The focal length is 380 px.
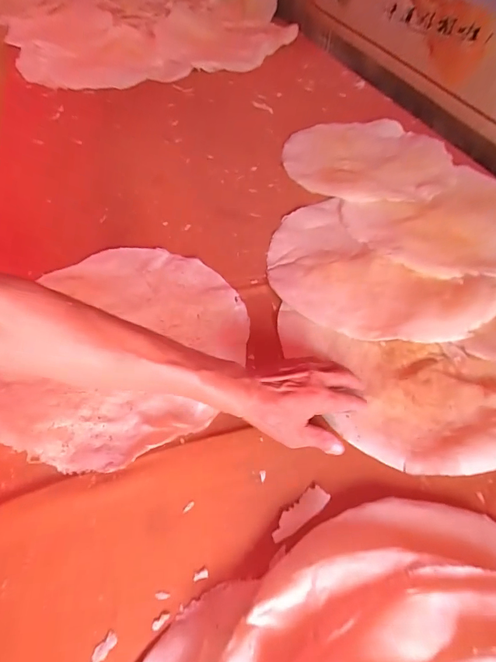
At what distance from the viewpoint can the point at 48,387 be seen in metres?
0.473

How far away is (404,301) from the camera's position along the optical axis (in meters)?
0.556

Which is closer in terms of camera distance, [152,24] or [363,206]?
[363,206]

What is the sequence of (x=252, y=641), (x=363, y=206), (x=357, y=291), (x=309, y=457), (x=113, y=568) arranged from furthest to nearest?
1. (x=363, y=206)
2. (x=357, y=291)
3. (x=309, y=457)
4. (x=113, y=568)
5. (x=252, y=641)

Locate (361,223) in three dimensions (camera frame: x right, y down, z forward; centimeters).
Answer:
(20.8, -19.6, 69.5)

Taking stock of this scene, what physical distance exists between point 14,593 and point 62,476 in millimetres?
105

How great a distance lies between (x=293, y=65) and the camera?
3.782ft

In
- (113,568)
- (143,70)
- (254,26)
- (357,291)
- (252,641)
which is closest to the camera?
(252,641)

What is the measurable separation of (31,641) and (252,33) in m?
1.669

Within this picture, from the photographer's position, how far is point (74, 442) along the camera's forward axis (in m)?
0.432

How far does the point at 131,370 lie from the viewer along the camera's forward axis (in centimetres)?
34.2

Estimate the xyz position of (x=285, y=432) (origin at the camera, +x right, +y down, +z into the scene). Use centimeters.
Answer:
(3.9, 10.8, 40.4)

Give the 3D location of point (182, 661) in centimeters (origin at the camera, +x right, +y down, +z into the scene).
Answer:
(-5.4, 27.2, 31.2)

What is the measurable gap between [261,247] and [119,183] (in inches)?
14.96

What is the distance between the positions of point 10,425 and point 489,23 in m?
1.139

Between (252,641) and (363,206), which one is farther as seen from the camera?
(363,206)

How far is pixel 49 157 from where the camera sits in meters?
0.852

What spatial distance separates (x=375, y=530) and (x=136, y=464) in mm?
252

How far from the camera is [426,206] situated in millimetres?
731

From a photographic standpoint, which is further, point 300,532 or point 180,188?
point 180,188

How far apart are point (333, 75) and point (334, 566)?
1.260 metres

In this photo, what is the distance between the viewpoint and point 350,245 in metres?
0.660

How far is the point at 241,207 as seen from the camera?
74.1 cm
